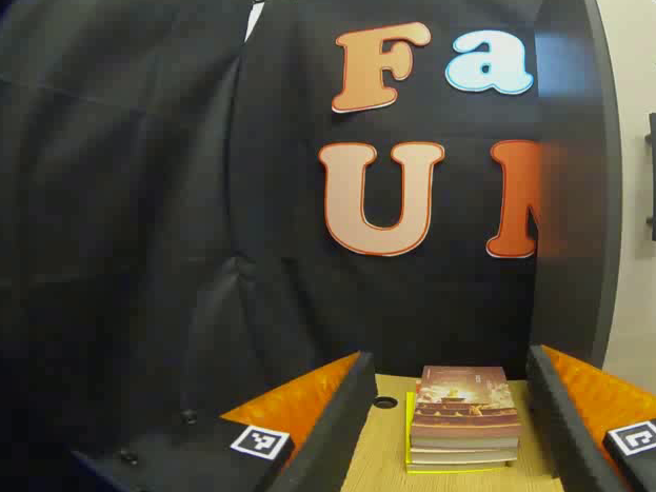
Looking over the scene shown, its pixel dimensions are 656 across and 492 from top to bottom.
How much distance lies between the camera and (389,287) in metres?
0.827

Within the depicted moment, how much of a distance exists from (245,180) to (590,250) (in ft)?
2.815

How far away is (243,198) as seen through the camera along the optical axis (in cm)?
94.0

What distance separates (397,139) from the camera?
0.775m

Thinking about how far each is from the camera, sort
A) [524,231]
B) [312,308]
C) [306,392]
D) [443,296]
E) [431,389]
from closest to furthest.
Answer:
[306,392] → [431,389] → [524,231] → [443,296] → [312,308]

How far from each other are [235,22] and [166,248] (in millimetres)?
788

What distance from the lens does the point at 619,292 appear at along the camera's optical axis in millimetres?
230

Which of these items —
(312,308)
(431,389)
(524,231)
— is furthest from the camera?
(312,308)

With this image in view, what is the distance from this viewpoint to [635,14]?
0.166m

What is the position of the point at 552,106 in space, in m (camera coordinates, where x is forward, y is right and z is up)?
(0.411, 0.352, 0.257)

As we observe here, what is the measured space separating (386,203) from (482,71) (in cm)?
46.5

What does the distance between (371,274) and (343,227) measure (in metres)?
0.150

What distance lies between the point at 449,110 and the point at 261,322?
843mm

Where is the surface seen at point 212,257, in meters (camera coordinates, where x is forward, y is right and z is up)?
(0.916, -0.331, -0.045)

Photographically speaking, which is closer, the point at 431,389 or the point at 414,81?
the point at 431,389

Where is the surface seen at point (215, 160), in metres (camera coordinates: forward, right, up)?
(0.909, -0.338, 0.254)

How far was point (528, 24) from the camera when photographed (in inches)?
23.89

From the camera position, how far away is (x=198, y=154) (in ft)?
2.822

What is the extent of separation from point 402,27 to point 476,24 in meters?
0.211

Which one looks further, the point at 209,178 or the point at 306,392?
the point at 209,178

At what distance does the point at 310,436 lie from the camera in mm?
94

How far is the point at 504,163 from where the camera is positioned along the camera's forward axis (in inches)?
25.77

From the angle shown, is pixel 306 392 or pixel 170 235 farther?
pixel 170 235
